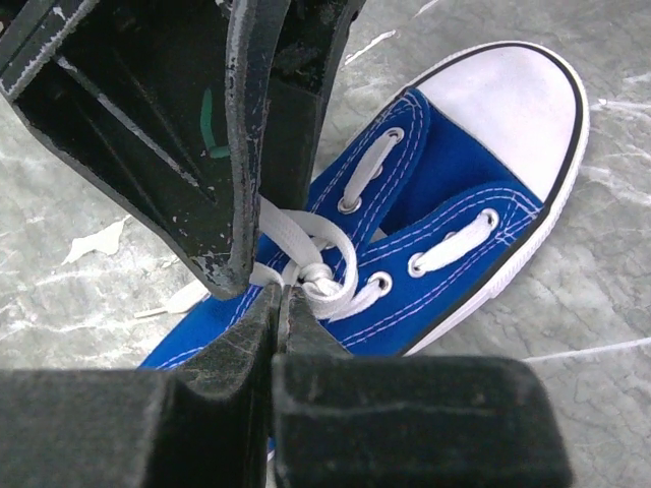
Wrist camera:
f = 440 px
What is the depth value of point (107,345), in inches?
Around 8.8 in
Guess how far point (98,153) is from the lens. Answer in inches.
Around 4.6 in
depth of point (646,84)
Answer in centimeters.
Around 20.8 cm
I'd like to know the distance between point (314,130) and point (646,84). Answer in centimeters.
Around 16.7 cm
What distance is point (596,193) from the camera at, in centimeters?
Around 20.4 cm
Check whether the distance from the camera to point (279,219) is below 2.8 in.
Nope
